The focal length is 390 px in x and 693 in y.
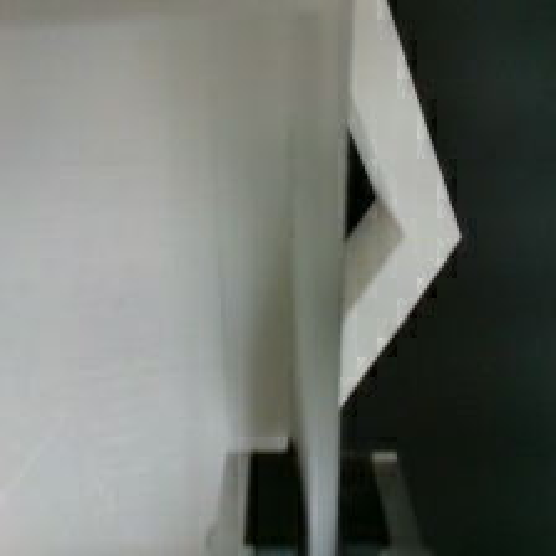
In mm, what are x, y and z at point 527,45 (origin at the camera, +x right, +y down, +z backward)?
(119, -62, -190)

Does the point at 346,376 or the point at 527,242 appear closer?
the point at 346,376

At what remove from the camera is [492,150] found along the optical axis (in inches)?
7.83

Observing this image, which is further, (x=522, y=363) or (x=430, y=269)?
(x=522, y=363)

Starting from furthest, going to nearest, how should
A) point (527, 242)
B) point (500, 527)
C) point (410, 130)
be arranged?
1. point (500, 527)
2. point (527, 242)
3. point (410, 130)

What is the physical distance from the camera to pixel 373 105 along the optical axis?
15.6 cm

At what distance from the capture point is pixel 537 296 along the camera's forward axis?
0.737 feet

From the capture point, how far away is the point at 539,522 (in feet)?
0.885

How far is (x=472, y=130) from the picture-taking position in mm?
194

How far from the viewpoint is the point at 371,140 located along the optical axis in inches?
6.33

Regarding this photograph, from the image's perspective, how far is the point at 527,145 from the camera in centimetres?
20.2

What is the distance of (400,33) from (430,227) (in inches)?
1.99

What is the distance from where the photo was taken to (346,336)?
18.0 centimetres

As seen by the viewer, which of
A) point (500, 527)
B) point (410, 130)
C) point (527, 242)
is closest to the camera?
point (410, 130)

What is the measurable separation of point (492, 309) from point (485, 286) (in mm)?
10

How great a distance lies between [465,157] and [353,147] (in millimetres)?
66

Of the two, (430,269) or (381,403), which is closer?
(430,269)

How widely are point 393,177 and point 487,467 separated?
14.7cm

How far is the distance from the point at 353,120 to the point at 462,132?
0.230ft

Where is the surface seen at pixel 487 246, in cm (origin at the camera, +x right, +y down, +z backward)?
(11.0, -0.8, -21.1)

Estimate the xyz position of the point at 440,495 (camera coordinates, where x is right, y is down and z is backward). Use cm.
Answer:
(9.8, 7.7, -24.4)

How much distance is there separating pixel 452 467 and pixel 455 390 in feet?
0.104

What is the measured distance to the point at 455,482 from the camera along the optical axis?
244 millimetres
